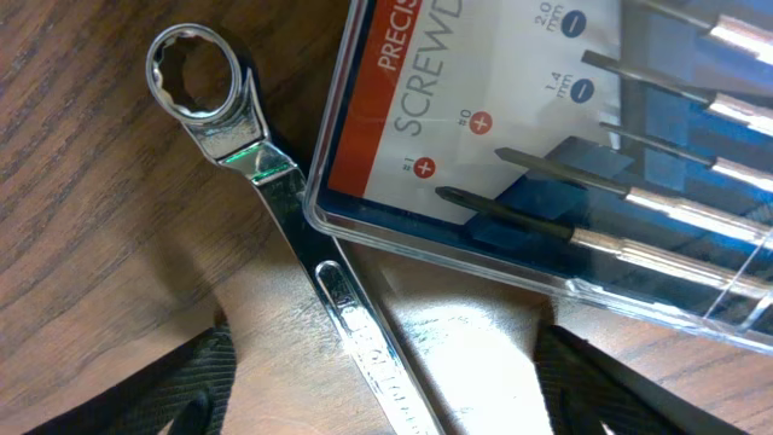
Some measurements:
Where do I need to move, side to side and up and down, to be pointing at the chrome wrench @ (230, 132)?
[a] 1.1 inches left, then 2.2 inches down
[b] 1.1 inches right, then 2.2 inches up
[c] 1.1 inches left, then 2.2 inches up
[d] 1.1 inches right, then 2.2 inches down

[c]

Please give the horizontal and the vertical move that line up the jaws with the screwdriver @ (685, 210).
[a] 2.5 inches right, then 1.5 inches down
[b] 2.5 inches right, then 1.5 inches up
[c] 2.5 inches left, then 1.5 inches down
[d] 2.5 inches left, then 1.5 inches up

[b]

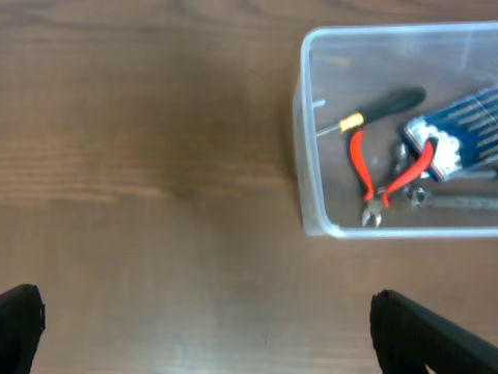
Please give the horizontal and the vertical move that line up the jaws with the container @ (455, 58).
[a] 9.5 inches right, then 1.6 inches up
[b] 9.5 inches left, then 1.6 inches down
[c] 9.5 inches left, then 1.6 inches up
[d] 9.5 inches right, then 1.6 inches down

[a]

